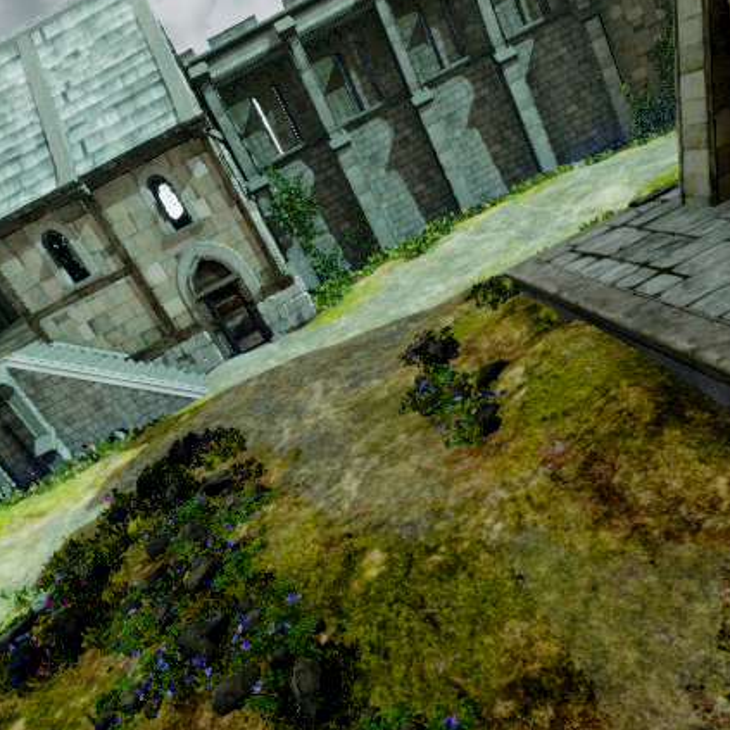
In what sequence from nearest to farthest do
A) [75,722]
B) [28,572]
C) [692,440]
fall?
[692,440]
[75,722]
[28,572]

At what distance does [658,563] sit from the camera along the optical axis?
16.0ft

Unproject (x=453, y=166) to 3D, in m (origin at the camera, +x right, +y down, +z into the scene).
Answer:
(3.65, -8.18, 22.58)

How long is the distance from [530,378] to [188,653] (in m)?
5.71

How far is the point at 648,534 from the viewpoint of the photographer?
17.1 feet

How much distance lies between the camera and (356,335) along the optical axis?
15878mm

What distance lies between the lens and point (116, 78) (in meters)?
18.6

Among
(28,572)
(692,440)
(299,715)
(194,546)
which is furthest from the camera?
(28,572)

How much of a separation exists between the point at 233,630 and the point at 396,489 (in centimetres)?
277

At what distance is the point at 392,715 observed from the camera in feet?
15.6

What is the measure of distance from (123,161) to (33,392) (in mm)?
7794

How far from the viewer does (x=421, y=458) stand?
837cm

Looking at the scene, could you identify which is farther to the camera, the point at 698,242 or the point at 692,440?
the point at 698,242

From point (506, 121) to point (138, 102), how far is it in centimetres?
1419

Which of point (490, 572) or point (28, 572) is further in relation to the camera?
point (28, 572)

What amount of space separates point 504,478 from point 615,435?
1403 millimetres

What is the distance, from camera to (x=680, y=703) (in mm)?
3886

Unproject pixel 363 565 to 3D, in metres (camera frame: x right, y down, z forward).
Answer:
(-0.01, 2.46, 6.82)

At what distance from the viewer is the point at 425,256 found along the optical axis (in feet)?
65.9

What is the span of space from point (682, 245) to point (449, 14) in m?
18.5

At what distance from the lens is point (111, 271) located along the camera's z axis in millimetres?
18898

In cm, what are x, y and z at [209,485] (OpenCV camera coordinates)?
(-296, 231, 1065)

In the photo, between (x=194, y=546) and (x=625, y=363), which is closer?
(x=625, y=363)
